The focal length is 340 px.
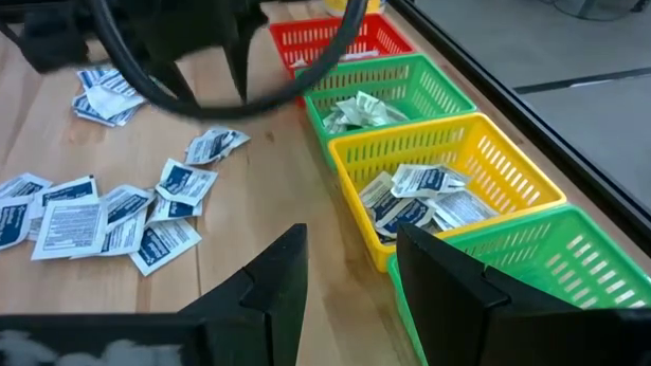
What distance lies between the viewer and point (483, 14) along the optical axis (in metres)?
2.783

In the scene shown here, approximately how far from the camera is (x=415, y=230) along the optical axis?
103 millimetres

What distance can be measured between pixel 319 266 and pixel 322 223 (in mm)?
41

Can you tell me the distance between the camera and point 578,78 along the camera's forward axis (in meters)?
2.144

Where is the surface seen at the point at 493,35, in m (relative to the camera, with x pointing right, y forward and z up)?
(1.243, 2.520, 1.090)

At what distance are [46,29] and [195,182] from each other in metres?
0.159

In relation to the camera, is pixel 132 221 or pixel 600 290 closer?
pixel 600 290

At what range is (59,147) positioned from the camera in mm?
355

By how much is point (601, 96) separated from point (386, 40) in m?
2.241

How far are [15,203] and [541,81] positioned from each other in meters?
2.502

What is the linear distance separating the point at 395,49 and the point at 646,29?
3.430m

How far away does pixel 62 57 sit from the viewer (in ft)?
0.665

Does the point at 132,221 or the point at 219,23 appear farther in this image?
the point at 132,221

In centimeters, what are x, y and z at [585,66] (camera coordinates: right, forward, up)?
(172.5, 224.9, 77.5)

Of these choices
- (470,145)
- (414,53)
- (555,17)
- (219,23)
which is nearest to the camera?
(219,23)

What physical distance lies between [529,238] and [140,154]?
362 mm

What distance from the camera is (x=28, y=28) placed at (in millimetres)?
194

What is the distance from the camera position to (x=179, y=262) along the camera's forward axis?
27.1cm

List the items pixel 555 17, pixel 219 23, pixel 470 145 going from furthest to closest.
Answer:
pixel 555 17, pixel 470 145, pixel 219 23

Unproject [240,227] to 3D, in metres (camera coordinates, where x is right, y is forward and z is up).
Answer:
(-0.072, 0.295, -0.038)

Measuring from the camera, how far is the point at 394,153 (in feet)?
1.042

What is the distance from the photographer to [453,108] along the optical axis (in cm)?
34.7

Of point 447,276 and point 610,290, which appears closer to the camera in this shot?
point 447,276
